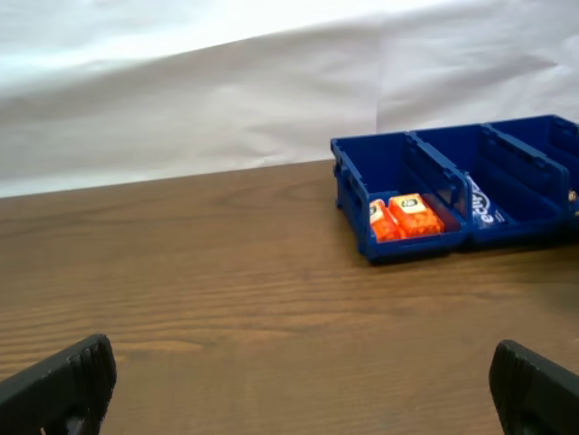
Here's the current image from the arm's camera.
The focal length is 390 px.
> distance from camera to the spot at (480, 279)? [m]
0.366 metres.
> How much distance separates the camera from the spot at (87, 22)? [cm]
I'd say 50.9 centimetres.
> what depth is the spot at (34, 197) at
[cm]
Roughly 59.7 centimetres.
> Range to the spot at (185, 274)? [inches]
I'd estimate 16.1 inches.
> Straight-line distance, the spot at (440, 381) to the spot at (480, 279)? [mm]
It's about 128 millimetres.
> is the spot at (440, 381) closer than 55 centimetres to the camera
Yes
